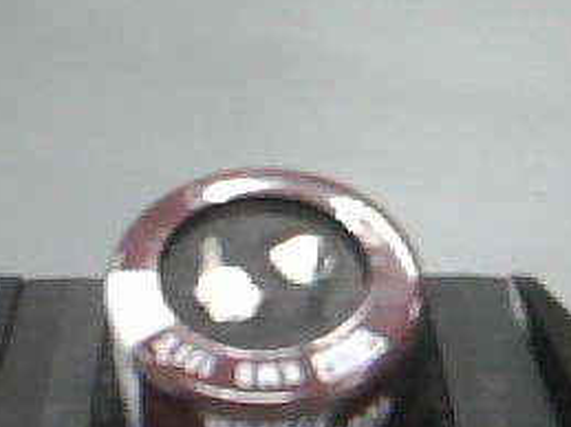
- How far is the spot at pixel (x=505, y=82) from me, looking through this camera (feet)? Round it. Just the number.
= 6
- What's the z-distance of the spot at pixel (x=446, y=42) from the camera (feet)? Round it. Just the number.
= 6
- Order the capacitor at (x=265, y=329) and the spot at pixel (x=225, y=135) by distance to the camera: which is closest?
= capacitor at (x=265, y=329)
- Guess how far the spot at pixel (x=505, y=205) is from the lens. Measure in feet. Round it. Just the number.
= 5
